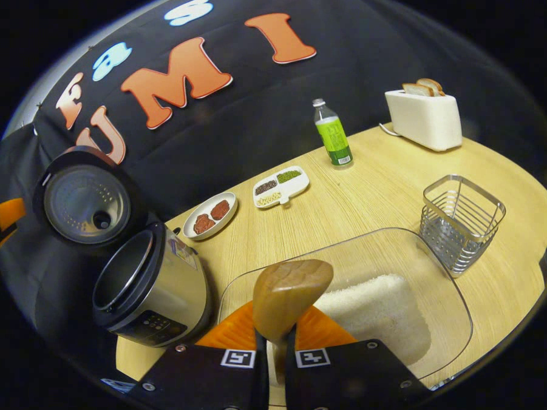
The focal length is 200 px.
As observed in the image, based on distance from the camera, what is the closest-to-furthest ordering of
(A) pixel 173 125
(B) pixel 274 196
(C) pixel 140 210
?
(C) pixel 140 210 → (B) pixel 274 196 → (A) pixel 173 125

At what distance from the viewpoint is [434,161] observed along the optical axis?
1.059 feet

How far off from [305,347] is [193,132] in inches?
28.15

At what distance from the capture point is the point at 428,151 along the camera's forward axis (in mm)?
358

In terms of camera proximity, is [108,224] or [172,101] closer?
[108,224]

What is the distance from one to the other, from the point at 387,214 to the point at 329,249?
12.2 centimetres

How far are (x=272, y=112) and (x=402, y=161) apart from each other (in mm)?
444

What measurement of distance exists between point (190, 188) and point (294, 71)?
638 mm

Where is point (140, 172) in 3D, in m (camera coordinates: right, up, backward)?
(-0.541, 0.156, -0.649)

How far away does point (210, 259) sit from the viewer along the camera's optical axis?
16.31 inches

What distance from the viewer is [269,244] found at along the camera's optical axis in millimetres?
371

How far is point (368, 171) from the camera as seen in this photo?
0.414m

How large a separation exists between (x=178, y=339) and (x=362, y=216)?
14.69 inches

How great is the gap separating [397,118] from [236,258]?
23.37 inches

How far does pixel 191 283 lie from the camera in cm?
24.1

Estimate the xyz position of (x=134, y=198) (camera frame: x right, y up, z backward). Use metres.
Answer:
(-0.264, 0.017, -0.301)

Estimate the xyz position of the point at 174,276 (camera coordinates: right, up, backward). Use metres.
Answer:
(-0.133, -0.107, -0.220)

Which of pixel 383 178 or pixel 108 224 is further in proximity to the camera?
pixel 383 178

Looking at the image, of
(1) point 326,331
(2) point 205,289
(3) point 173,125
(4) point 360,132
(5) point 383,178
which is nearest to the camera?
(1) point 326,331

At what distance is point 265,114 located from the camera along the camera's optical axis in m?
0.598

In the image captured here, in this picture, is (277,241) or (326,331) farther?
(277,241)

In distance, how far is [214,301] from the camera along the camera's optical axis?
0.992 feet

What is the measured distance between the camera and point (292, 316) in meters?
0.079
